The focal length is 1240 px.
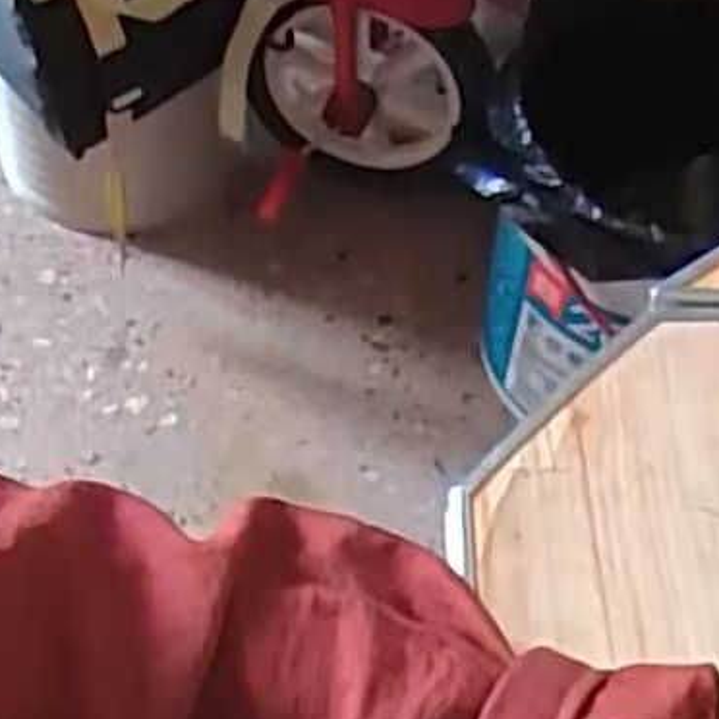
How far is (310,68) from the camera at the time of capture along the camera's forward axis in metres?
1.373

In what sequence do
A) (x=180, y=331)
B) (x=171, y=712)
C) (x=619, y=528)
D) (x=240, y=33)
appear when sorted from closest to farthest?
(x=171, y=712)
(x=619, y=528)
(x=240, y=33)
(x=180, y=331)

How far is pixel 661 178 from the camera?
49.93 inches

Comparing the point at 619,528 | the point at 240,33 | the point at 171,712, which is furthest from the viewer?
the point at 240,33

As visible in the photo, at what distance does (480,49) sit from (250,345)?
38.2 cm

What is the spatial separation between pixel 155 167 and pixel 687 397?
96.4 cm

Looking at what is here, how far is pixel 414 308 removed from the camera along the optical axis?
1.349 meters

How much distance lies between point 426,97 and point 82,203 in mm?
391

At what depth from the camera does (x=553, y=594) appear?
0.383 m

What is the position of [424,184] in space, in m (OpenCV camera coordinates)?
(0.069, -0.187, 1.322)

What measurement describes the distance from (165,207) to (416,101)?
0.972 ft

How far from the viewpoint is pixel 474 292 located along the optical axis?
1305 mm

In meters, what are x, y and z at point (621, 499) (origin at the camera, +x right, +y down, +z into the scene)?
(0.081, 0.043, 0.402)

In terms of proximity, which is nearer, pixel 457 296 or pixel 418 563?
pixel 418 563

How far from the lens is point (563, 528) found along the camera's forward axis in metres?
0.394

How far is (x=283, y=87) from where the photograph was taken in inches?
55.75

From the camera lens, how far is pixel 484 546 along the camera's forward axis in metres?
0.385

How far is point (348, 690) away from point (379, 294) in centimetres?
107.5

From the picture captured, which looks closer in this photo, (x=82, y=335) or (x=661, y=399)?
(x=661, y=399)

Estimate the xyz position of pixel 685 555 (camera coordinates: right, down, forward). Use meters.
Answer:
(0.097, 0.058, 0.393)

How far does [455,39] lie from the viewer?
124.5cm

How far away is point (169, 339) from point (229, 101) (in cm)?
27.4
